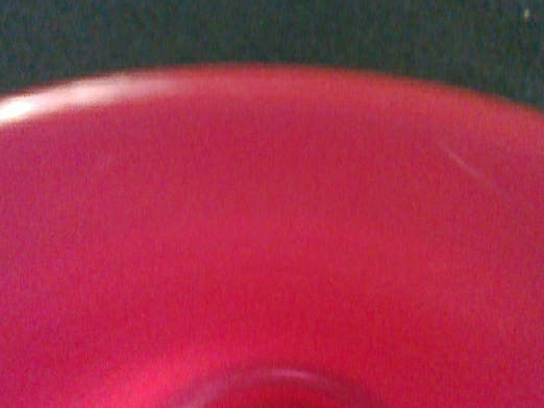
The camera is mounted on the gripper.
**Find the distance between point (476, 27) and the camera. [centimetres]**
10.5

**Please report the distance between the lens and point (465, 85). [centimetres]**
10.6

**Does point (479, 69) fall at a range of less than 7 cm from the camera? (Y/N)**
N

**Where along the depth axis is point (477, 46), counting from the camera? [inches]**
4.2

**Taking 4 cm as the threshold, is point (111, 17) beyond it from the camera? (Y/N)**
Y

